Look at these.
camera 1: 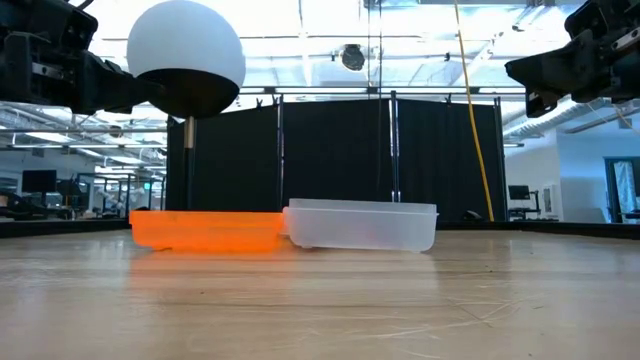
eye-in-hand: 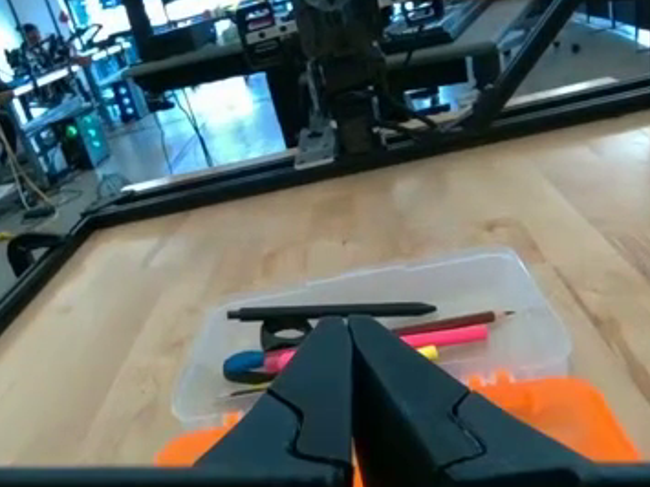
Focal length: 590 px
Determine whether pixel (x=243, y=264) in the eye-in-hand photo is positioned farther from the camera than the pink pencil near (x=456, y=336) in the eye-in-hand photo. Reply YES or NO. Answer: YES.
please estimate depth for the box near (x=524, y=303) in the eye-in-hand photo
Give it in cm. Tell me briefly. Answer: I'd estimate 40.7 centimeters.
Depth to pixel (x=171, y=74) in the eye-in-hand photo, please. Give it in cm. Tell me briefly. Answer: It's roughly 120.1 centimeters from the lens.
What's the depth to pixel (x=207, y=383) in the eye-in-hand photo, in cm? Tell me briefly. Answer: 40.0 centimeters from the camera.
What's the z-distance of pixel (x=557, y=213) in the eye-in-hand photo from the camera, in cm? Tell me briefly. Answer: About 51.5 centimeters.
